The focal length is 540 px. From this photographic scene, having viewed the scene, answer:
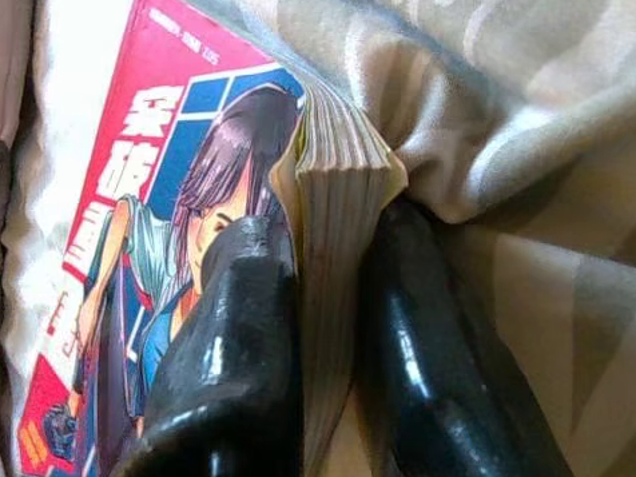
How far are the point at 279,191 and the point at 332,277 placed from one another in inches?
0.55

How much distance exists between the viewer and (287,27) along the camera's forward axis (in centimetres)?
12.3

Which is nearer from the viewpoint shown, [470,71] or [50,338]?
[470,71]

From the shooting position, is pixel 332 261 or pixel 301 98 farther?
pixel 301 98

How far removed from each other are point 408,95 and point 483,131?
0.017m

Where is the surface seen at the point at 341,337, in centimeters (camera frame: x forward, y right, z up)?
(7.9, 0.3, -1.5)

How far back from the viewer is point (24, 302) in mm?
315

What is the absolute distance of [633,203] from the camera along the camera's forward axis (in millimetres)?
72

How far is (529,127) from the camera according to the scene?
0.079 m

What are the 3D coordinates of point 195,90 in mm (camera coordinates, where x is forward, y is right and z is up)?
(136, -31, 37)

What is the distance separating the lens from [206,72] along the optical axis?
13.3cm

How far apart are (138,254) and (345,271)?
9.2 cm

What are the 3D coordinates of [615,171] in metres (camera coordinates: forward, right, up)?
(0.073, 0.041, 0.009)

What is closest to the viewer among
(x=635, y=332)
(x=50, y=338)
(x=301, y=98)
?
(x=635, y=332)

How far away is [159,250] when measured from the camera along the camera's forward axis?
0.140 m

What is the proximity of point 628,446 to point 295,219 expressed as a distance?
0.179 ft

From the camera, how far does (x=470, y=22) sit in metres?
0.082

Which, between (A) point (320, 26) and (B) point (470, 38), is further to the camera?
(A) point (320, 26)

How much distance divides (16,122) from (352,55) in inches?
13.68

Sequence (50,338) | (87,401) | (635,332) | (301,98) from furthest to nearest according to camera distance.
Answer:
(50,338) → (87,401) → (301,98) → (635,332)

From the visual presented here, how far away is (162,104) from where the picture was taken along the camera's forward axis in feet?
0.485

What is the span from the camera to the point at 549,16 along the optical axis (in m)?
0.072
